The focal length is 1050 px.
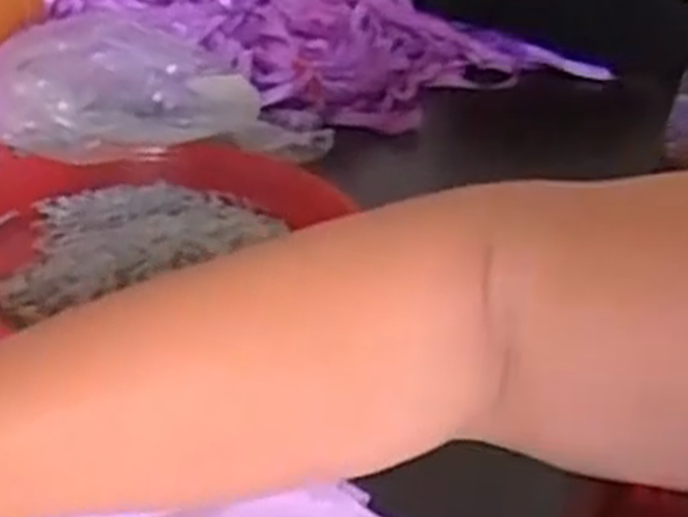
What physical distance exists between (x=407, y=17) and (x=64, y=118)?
1.309 ft

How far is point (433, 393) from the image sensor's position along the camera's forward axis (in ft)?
1.095

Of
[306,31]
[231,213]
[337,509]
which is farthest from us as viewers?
[306,31]

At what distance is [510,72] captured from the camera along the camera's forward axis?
2.910ft

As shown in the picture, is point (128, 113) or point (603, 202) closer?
point (603, 202)

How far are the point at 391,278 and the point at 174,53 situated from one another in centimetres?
40.6

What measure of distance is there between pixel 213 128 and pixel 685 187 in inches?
14.72

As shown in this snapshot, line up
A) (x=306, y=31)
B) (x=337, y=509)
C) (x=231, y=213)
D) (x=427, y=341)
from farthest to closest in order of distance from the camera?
(x=306, y=31), (x=231, y=213), (x=337, y=509), (x=427, y=341)

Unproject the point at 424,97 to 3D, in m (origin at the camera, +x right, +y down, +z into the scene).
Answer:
(0.059, -0.123, 0.822)

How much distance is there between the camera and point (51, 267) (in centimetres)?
53.2

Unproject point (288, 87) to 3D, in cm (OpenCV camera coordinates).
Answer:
(-4.1, -12.4, 76.2)

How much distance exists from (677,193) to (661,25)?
95.5 cm

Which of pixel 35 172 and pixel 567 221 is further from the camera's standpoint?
pixel 35 172

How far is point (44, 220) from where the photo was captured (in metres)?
0.601

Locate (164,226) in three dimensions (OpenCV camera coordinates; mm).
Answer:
(-99, -18, 570)

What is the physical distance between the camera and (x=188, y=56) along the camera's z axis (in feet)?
2.283

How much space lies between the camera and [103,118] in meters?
0.626

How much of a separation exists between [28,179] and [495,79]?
16.45 inches

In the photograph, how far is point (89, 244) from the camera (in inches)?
21.83

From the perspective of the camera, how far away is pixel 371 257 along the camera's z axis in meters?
0.342

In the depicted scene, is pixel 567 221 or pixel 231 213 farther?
pixel 231 213

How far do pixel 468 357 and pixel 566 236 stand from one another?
0.051 meters

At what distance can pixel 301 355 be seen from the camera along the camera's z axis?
1.042 ft
